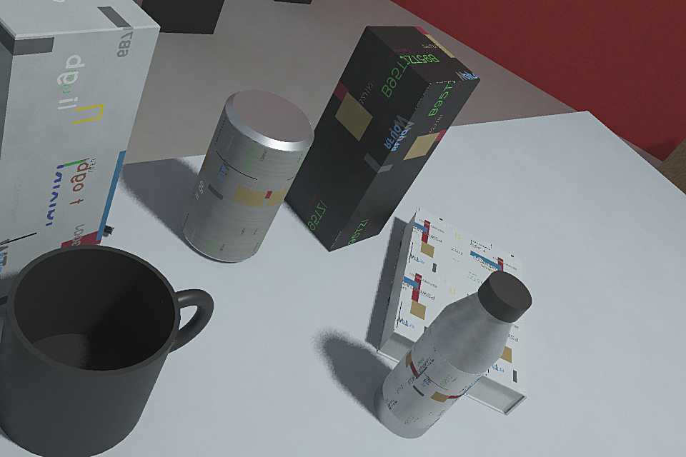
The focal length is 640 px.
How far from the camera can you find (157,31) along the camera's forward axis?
12.38 inches

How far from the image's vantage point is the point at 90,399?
0.31 metres

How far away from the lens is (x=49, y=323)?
0.38 meters

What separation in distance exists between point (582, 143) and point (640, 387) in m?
0.49

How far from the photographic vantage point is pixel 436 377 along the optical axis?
40.9cm

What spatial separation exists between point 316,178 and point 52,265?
0.26 m

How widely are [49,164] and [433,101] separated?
0.27 metres

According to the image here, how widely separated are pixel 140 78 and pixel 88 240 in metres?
0.12

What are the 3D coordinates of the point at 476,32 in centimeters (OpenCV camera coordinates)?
(69.4, -102.1, 332.0)

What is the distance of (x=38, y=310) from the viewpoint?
1.178ft

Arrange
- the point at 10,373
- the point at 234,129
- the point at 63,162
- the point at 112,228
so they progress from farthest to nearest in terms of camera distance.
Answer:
the point at 112,228, the point at 234,129, the point at 63,162, the point at 10,373

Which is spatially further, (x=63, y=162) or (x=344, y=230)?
(x=344, y=230)

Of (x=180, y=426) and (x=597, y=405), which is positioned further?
(x=597, y=405)

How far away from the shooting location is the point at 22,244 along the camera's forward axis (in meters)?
0.35

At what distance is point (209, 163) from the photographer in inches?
17.79

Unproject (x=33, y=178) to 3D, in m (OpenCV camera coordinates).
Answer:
(-0.157, -0.025, 0.324)

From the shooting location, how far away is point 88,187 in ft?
1.18
